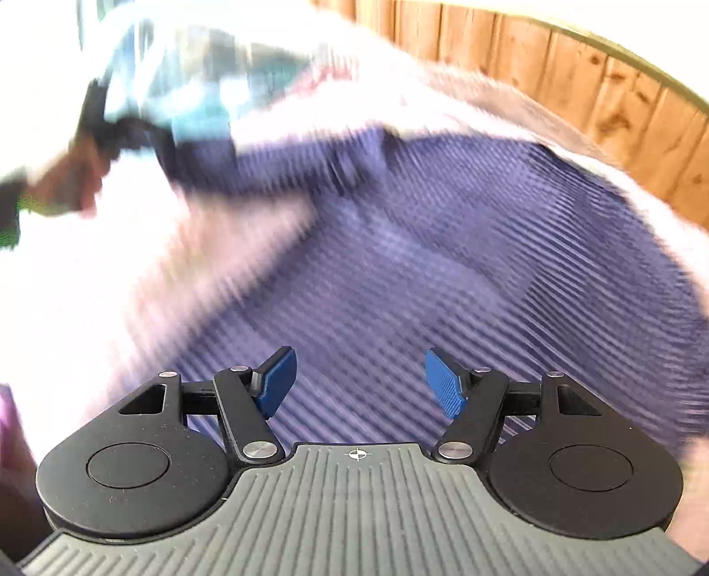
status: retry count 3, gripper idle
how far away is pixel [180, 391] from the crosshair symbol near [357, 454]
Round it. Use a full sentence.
The actual distance between the crosshair symbol near [357, 454] and pixel [180, 391] is close to 5 centimetres.
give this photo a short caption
gripper over dark striped fabric
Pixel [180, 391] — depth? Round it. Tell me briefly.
The scene depth at pixel [180, 391] is 8 centimetres.
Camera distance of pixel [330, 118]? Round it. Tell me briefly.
The camera's distance to pixel [330, 118] comes out to 51 centimetres.
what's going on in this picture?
a black and grey gripper with blue fingertips is held over a blurry dark blue striped cloth or garment on a pale surface, with wood panelling at the top right and what looks like a hand and a black tool at the left.
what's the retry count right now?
the retry count is 3.
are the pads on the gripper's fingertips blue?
yes, both are blue
